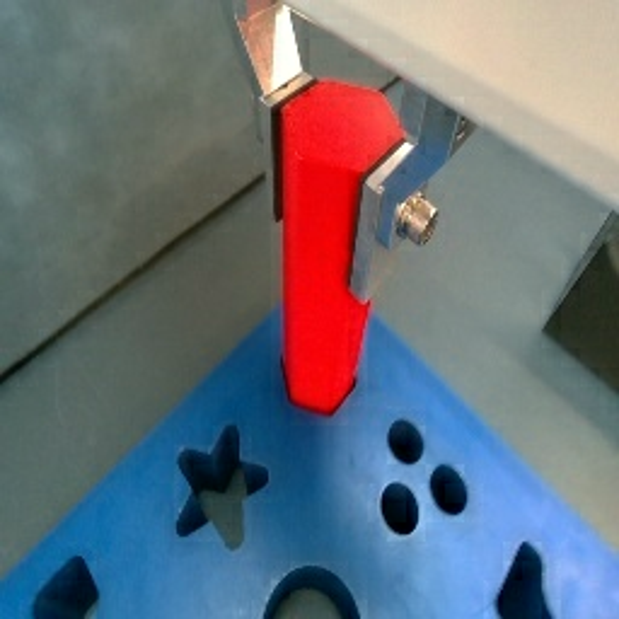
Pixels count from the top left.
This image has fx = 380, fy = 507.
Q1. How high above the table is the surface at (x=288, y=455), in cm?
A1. 4.9

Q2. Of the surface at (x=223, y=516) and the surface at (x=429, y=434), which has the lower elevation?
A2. surface at (x=223, y=516)

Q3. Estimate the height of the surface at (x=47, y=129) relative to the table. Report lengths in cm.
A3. 7.9

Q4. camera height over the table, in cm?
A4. 23.5

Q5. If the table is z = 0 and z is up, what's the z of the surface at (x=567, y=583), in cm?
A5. 4.9

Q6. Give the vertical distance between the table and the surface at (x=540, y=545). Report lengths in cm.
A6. 4.9

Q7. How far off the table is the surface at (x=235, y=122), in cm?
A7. 4.0

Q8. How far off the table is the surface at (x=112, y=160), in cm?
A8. 5.5

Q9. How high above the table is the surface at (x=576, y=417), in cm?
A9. 0.0

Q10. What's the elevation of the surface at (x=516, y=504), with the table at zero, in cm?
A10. 4.9

